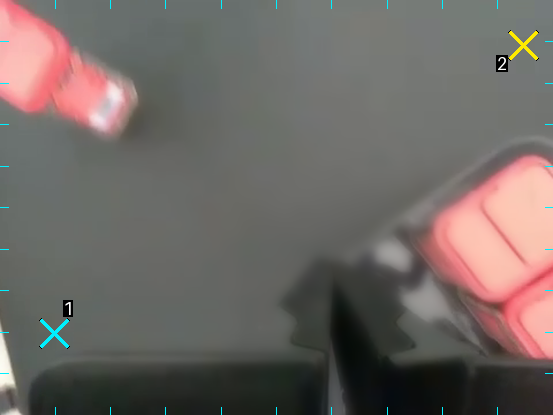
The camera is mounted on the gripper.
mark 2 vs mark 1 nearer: Mark 2.
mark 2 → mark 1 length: 17 inches.
